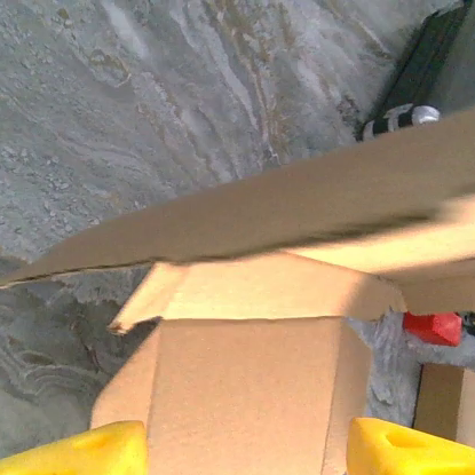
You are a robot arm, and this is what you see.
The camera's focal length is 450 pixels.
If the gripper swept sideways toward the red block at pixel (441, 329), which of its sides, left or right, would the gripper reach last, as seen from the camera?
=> Right.
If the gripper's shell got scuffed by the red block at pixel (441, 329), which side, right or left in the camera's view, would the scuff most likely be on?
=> Right.
